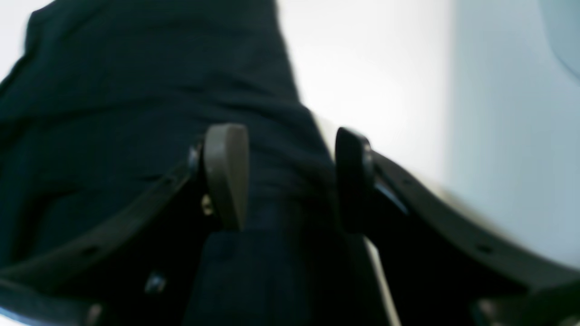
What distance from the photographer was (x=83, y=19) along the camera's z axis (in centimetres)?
19.1

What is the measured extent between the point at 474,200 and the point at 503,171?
25 mm

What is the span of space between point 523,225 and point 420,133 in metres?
0.075

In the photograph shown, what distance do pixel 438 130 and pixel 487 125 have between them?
30mm

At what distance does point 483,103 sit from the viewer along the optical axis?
156 millimetres

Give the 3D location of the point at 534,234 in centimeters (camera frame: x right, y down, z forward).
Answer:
(13.5, 3.9, 13.6)

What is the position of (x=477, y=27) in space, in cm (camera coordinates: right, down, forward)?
(12.8, -9.3, 16.9)

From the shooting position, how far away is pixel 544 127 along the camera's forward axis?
0.150 meters

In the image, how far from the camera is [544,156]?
0.476 ft

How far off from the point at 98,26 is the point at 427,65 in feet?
0.801

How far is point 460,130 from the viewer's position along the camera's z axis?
6.01 inches

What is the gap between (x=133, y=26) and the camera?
188 mm

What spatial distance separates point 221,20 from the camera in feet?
0.601

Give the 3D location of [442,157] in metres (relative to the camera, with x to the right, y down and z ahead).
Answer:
(0.091, -0.004, 0.148)

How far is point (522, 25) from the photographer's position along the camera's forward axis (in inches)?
6.57

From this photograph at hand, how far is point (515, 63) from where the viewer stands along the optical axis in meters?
0.161

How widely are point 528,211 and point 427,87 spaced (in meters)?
0.092

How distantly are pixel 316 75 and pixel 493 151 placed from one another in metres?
0.118
